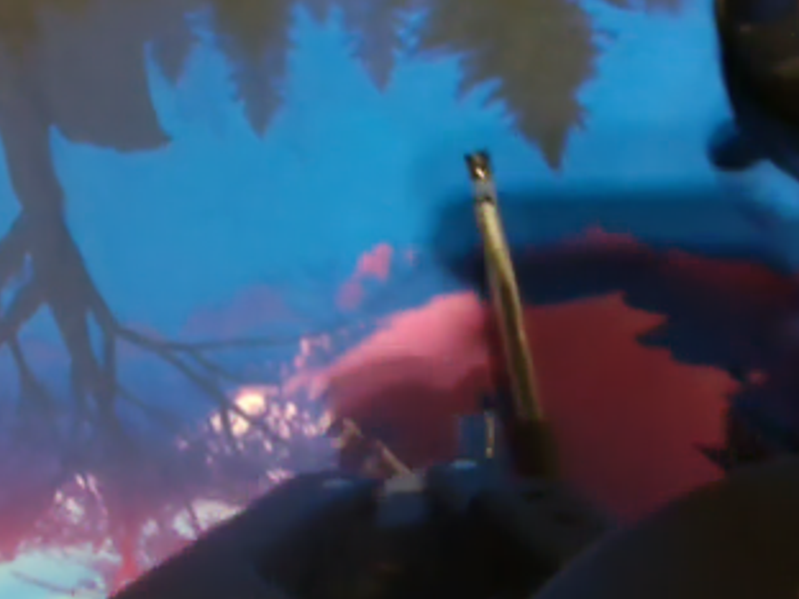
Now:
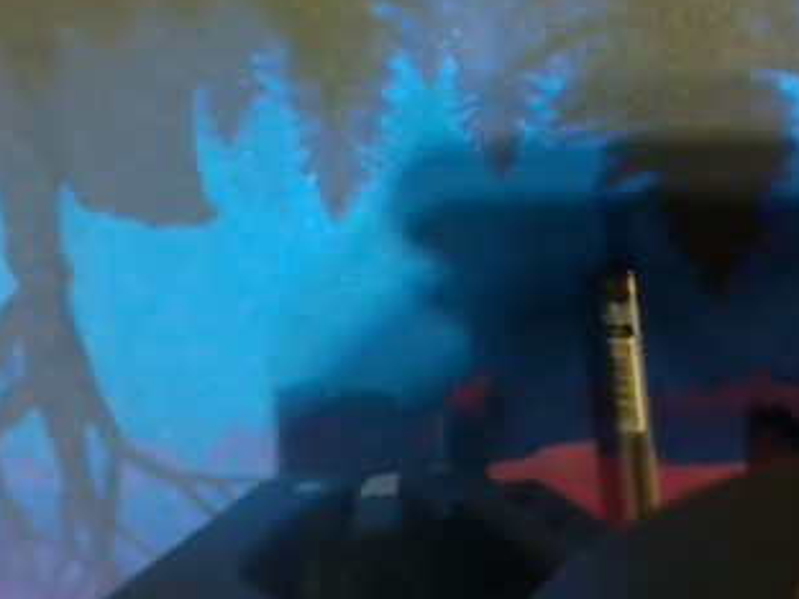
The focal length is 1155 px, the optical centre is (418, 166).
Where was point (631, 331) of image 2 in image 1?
[490, 200]
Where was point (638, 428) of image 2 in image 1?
[505, 276]
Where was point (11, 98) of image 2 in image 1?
[6, 63]
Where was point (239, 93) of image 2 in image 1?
[178, 44]
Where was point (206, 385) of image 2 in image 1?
[172, 270]
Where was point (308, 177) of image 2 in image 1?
[237, 104]
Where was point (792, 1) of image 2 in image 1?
out of view
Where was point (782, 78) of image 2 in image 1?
out of view
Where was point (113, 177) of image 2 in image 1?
[88, 117]
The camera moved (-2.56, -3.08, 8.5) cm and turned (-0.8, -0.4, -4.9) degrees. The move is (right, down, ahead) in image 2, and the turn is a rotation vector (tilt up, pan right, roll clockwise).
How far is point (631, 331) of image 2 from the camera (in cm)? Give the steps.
Same point in image 1: (490, 200)
Lens distortion: small
Corrected for the turn = (490, 200) rotated by (0.8, 0.4, 4.9) degrees = (496, 190)
Parallax in y = 190 − 331 = -141 px
Pixels from centre = 190 − 166 = 24 px
Depth = (focal length × move down − pixels from centre × move ahead) / parallax = (1155 × (-3.08) − 24 × 8.5) / (-141) = (-3557.4 − 204) / (-141) = -3761.4 / (-141) = 26.7 cm
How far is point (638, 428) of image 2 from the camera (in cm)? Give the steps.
Same point in image 1: (505, 276)
Lens distortion: small
Corrected for the turn = (505, 276) rotated by (0.8, 0.4, 4.9) degrees = (504, 267)
Parallax in y = 267 − 428 = -161 px
Pixels from centre = 267 − 166 = 101 px
Depth = (focal length × move down − pixels from centre × move ahead) / parallax = (1155 × (-3.08) − 101 × 8.5) / (-161) = (-3557.4 − 858.5) / (-161) = -4415.9 / (-161) = 27.4 cm
